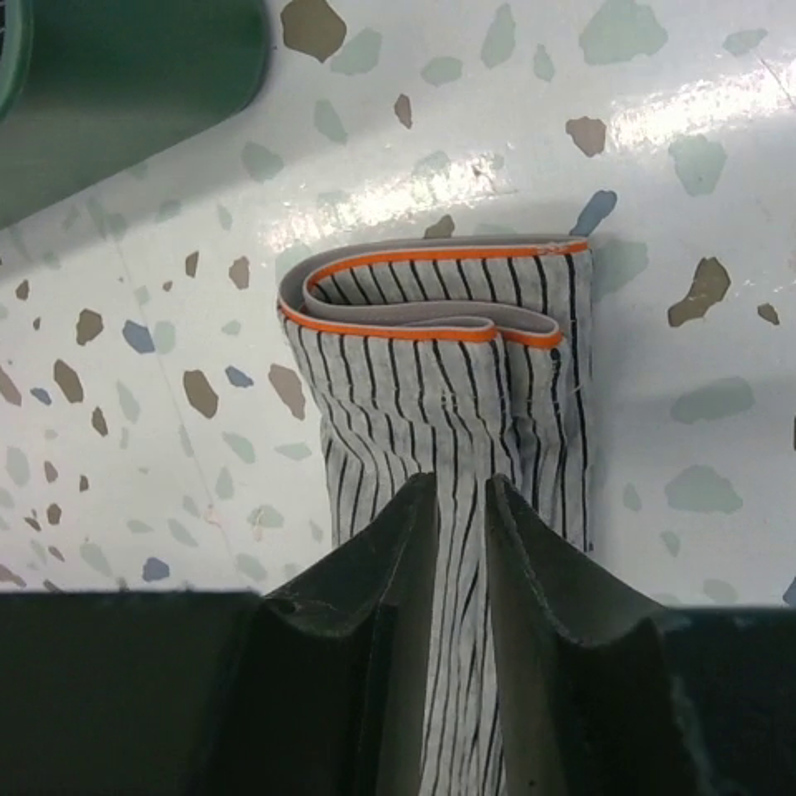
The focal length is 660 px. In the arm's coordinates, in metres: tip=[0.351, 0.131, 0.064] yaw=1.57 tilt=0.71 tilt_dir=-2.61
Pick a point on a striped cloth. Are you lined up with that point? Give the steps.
Striped cloth: pixel (441, 352)
Spot straight below the gripper: (519, 433)
Gap right in the picture: about -0.019 m
Gap up in the picture: about 0.025 m
Picture right, in the arm's axes = (cos(yaw), sin(yaw)) = (cos(1.57), sin(1.57)) = (0.001, 1.000)
Picture up, in the arm's axes = (-sin(yaw), cos(yaw)) = (-1.000, 0.001)
Move = gap right * picture right + gap up * picture up = -0.019 * (0.001, 1.000) + 0.025 * (-1.000, 0.001) = (-0.025, -0.019) m
New position = tip + move = (0.351, 0.131) + (-0.025, -0.019) = (0.326, 0.112) m
Length of the move = sqrt((-0.025)^2 + (-0.019)^2) = 0.031 m
Lined up (within 0.02 m)? 0.031 >= 0.02, so no
